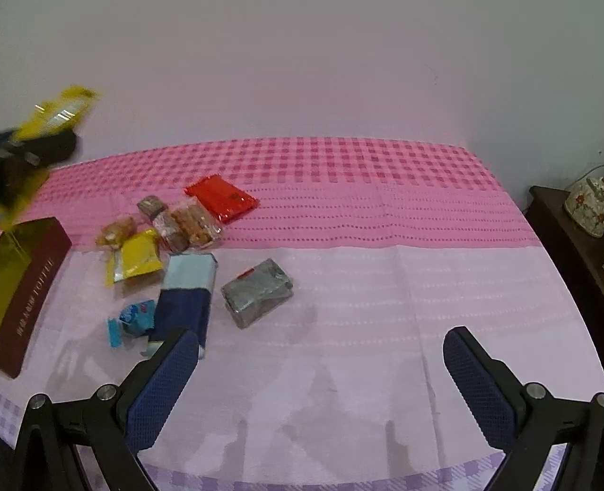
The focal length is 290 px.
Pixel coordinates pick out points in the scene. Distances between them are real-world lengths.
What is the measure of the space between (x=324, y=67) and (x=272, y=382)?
18.87 inches

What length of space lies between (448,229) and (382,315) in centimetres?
16.7

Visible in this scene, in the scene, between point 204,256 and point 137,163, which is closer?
point 204,256

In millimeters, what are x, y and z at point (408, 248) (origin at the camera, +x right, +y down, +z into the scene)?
(125, 3, 324)

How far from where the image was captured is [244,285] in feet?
0.859

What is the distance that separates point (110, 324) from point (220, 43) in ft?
1.514

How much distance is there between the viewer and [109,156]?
21.51 inches

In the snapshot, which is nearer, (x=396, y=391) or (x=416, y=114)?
(x=396, y=391)

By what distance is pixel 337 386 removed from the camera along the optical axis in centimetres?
21.8

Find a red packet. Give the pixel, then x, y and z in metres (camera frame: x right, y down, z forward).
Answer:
(221, 200), at (-0.110, -0.060, 0.380)

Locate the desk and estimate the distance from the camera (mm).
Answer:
(370, 311), 268 mm

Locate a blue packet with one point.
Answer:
[185,297]

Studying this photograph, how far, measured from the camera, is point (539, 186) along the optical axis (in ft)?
1.831

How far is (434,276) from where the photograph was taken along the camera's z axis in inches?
11.57

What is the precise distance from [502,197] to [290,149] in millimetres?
381

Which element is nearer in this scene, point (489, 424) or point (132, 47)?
point (489, 424)

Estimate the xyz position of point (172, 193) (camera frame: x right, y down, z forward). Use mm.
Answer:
(-204, -81, 419)

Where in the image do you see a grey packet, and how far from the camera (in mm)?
(256, 293), 255 mm

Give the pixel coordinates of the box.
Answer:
[10,293]

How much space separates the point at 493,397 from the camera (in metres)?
0.061

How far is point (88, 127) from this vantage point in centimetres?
49.6

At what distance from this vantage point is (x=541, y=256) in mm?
305
